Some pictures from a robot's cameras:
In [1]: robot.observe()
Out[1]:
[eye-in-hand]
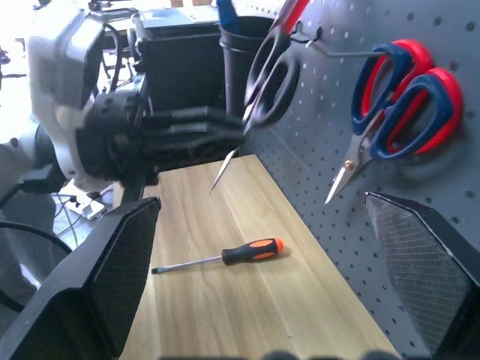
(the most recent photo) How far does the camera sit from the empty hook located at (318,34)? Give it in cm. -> about 32.2 centimetres
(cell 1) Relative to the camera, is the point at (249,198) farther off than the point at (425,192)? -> yes
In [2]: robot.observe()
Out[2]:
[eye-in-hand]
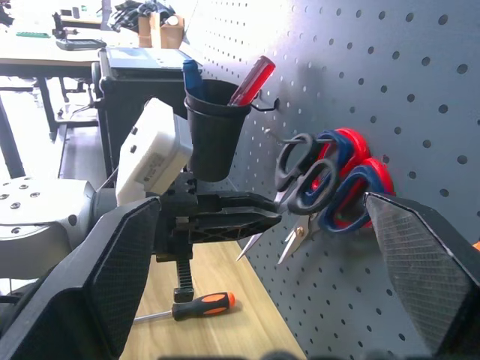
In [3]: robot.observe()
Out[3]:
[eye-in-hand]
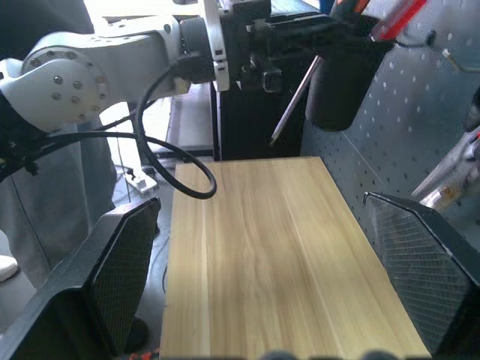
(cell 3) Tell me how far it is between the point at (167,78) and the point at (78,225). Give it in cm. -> about 63.6 centimetres
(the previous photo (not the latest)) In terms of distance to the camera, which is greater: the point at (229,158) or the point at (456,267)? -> the point at (229,158)
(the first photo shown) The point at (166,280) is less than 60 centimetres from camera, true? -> yes
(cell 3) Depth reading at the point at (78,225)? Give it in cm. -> about 71.6 centimetres
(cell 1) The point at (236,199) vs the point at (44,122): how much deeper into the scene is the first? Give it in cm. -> about 35.6 centimetres
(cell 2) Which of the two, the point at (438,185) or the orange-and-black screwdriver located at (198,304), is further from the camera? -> the orange-and-black screwdriver located at (198,304)
